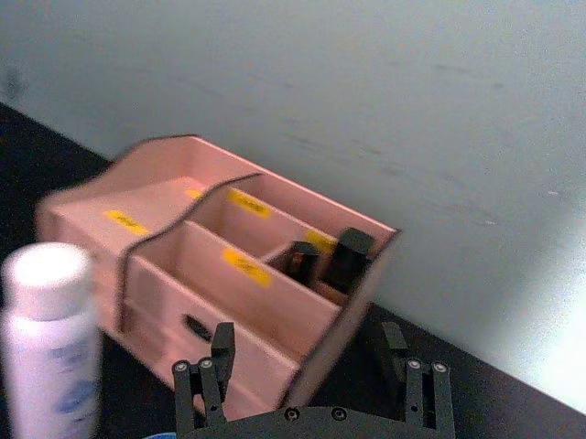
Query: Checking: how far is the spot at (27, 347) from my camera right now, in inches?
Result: 7.1in
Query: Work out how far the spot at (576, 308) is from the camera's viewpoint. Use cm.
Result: 37.8cm
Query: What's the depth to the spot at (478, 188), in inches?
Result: 15.3in
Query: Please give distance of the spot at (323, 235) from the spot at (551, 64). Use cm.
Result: 26.1cm
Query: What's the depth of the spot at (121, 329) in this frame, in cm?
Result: 31.5cm
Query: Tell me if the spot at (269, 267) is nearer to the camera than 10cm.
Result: no
